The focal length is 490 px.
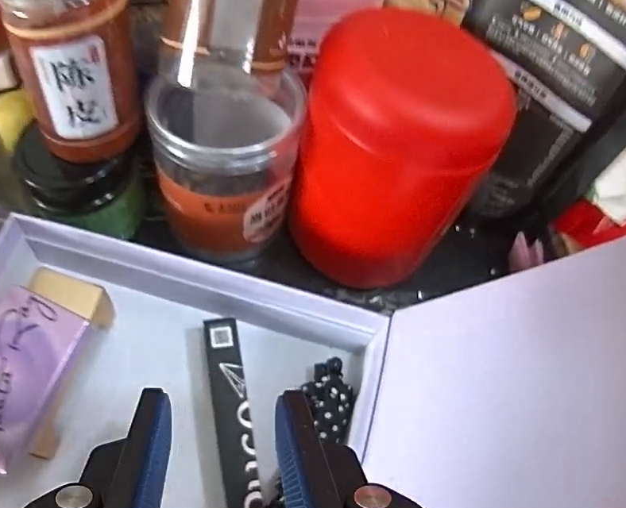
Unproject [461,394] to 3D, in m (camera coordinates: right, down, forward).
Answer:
(0.062, 0.056, 0.186)

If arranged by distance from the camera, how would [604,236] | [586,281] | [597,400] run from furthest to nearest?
[604,236] → [586,281] → [597,400]

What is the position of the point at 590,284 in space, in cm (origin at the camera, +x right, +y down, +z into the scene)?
(10.4, 1.0, 16.0)

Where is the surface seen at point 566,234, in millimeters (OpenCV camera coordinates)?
(168, -14, 292)

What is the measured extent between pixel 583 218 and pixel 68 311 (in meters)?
0.310

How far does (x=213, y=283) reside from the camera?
259mm

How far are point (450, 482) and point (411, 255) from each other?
145 millimetres

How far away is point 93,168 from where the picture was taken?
0.243m

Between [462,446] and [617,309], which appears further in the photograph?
[462,446]

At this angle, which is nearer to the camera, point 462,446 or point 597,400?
point 597,400

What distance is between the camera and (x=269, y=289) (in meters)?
0.252

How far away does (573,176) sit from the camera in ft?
0.901

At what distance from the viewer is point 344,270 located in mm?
301

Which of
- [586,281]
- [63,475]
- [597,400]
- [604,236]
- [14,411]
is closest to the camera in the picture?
[597,400]

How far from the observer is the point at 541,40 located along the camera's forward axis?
0.235 metres

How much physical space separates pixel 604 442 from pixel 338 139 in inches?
6.61

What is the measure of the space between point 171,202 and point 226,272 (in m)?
0.058

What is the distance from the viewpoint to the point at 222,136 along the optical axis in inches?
8.93

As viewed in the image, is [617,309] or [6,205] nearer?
[617,309]

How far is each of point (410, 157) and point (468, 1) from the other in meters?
0.120

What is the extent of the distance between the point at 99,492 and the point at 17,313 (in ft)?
0.584

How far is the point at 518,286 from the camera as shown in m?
0.190

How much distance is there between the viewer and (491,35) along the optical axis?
0.817ft
